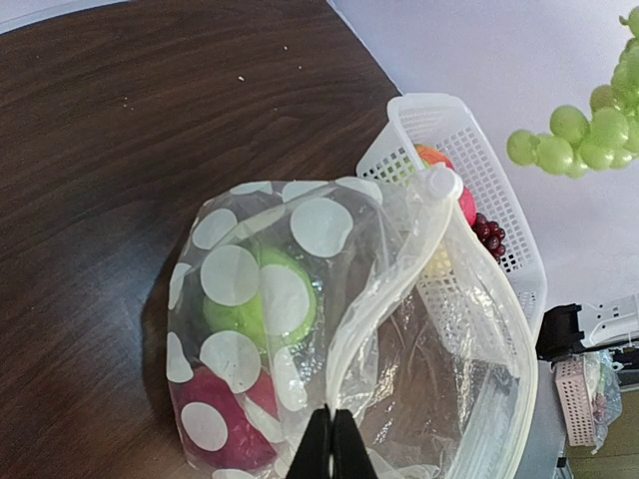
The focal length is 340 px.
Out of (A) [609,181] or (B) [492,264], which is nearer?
(B) [492,264]

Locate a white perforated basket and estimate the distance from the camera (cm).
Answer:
(439,125), 48.6 cm

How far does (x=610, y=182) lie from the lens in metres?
0.457

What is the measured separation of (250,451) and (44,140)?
0.874ft

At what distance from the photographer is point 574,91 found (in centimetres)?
42.4

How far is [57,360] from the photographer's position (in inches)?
6.46

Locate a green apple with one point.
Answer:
[250,305]

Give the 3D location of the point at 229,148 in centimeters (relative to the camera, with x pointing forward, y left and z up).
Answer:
(30.1, 9.4, 9.7)

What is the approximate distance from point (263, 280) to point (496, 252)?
420 millimetres

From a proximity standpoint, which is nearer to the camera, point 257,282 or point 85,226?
point 257,282

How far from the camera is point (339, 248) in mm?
144

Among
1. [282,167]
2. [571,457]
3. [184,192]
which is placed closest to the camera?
[184,192]

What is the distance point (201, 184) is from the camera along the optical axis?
273 millimetres

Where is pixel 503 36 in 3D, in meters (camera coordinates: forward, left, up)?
(0.446, -0.304, 0.369)

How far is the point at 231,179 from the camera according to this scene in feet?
0.963

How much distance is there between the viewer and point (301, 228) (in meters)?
0.149

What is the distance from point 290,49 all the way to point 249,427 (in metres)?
0.447

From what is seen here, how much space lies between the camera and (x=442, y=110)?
0.438 meters

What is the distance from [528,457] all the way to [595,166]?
0.651m
